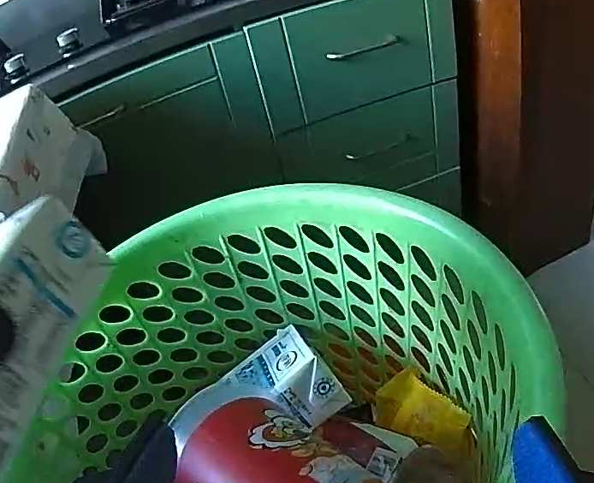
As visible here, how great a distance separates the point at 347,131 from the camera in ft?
3.163

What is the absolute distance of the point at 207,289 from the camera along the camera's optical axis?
1.110 feet

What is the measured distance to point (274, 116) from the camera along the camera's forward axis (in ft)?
2.950

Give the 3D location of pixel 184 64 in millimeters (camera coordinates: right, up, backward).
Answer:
(-181, 281, -794)

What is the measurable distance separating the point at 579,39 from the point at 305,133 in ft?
1.842

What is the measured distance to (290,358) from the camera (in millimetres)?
319

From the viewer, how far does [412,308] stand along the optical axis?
0.310 metres

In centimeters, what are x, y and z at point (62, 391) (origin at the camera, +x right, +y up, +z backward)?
(-13.4, -8.1, -26.8)

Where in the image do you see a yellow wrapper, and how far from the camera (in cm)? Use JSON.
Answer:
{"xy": [418, 409], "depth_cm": 30.3}

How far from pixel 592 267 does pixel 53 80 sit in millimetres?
1251

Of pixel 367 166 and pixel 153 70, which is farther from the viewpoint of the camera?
pixel 367 166

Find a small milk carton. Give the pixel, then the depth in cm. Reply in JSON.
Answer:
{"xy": [295, 377], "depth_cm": 30.1}

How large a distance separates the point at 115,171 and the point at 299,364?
64.9cm

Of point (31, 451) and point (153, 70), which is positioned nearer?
point (31, 451)

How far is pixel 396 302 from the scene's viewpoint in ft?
1.040

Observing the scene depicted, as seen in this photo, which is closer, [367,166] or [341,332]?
[341,332]

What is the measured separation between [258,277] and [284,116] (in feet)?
2.013

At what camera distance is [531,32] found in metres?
0.820

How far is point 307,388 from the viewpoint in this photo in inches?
11.89
